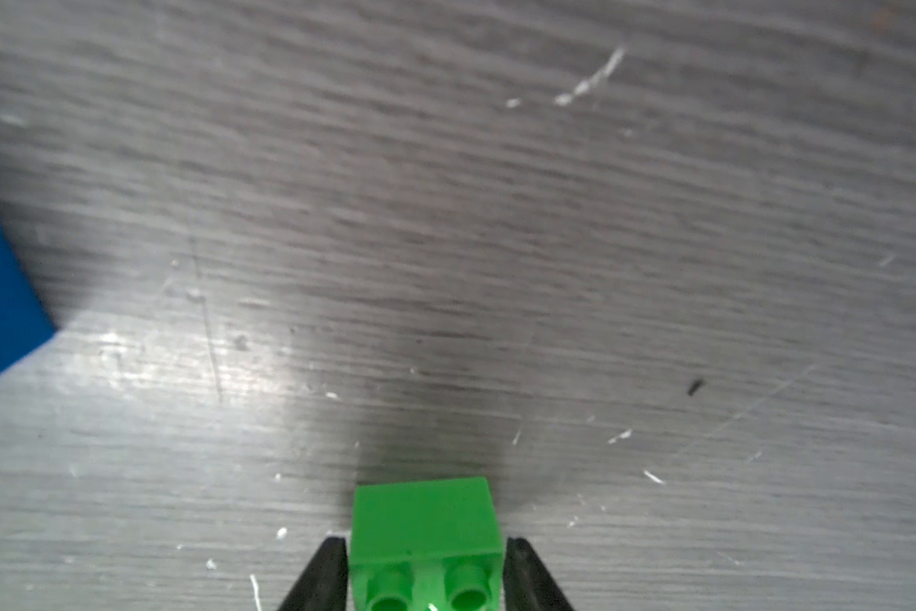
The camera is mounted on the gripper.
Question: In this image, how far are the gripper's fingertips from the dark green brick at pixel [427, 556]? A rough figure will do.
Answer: approx 1 cm

